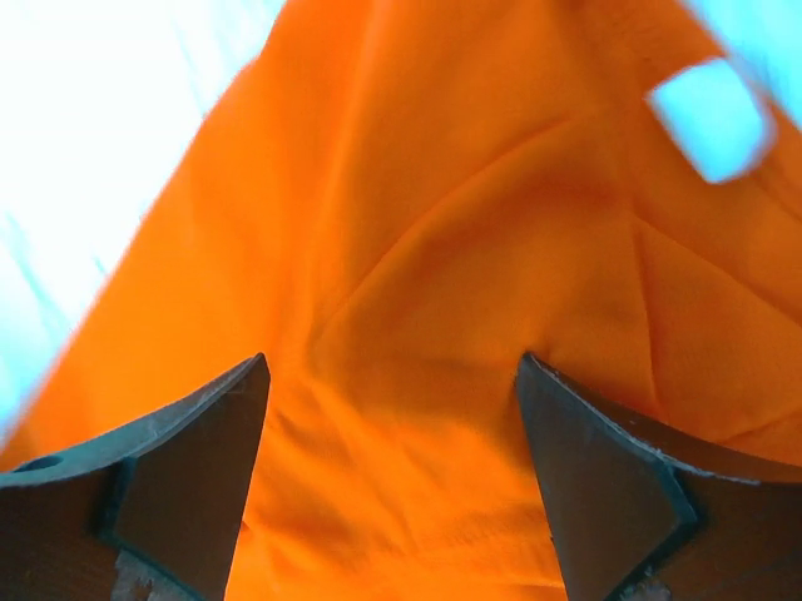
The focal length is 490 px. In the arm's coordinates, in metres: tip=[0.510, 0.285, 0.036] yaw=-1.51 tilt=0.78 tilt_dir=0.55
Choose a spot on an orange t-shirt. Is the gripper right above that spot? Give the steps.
Orange t-shirt: pixel (432, 190)
Spot straight below the gripper: (400, 364)
Gap right in the picture ≈ 0.009 m
Gap up in the picture ≈ 0.054 m
Picture right, in the arm's axes = (cos(yaw), sin(yaw)) = (cos(-1.51), sin(-1.51)) = (0.061, -0.998)
Picture up, in the arm's axes = (-sin(yaw), cos(yaw)) = (0.998, 0.061)
Move = gap right × picture right + gap up × picture up = 0.009 × (0.061, -0.998) + 0.054 × (0.998, 0.061) = (0.054, -0.006) m
Goal = tip + move = (0.510, 0.285) + (0.054, -0.006) = (0.564, 0.279) m
Distance to move = √(0.054² + (-0.006)²) = 0.054 m
Lined up (within 0.02 m)? 0.054 ≥ 0.02, so no
